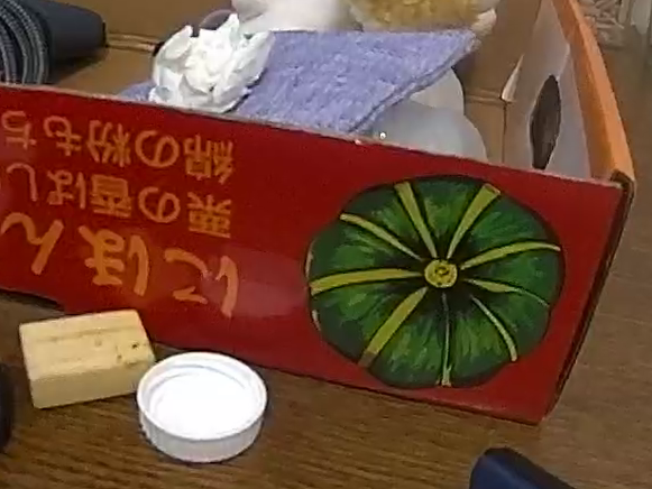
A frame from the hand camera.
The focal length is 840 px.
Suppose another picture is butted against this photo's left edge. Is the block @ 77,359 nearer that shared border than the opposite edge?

yes

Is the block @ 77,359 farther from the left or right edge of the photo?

right

